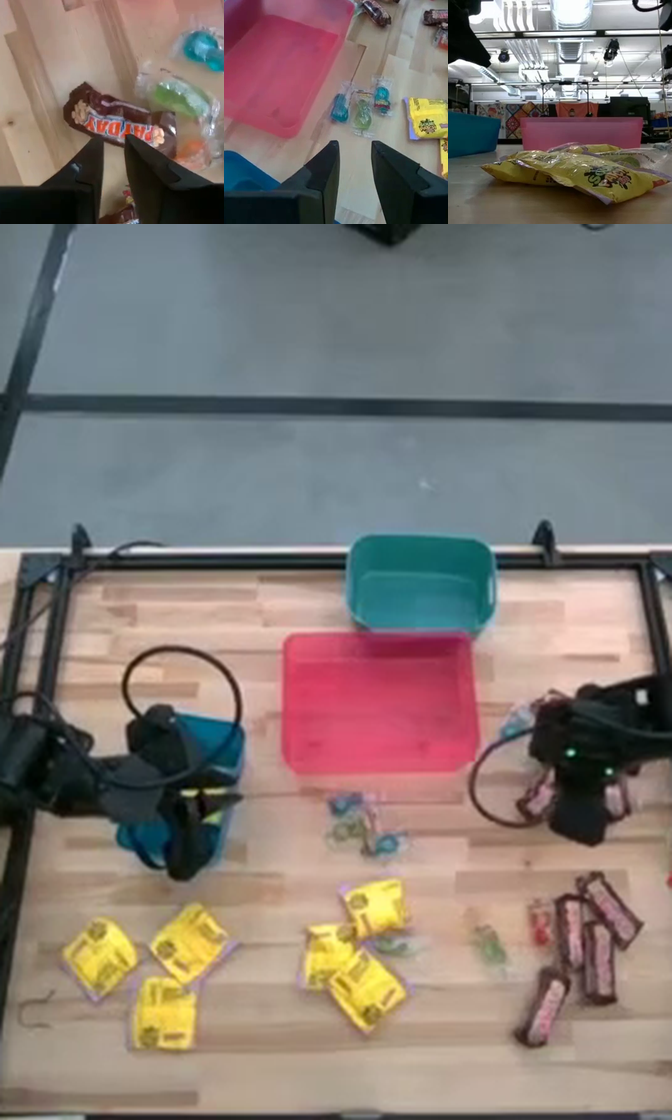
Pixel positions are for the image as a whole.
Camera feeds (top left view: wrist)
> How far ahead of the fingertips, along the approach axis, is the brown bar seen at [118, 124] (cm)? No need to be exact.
5
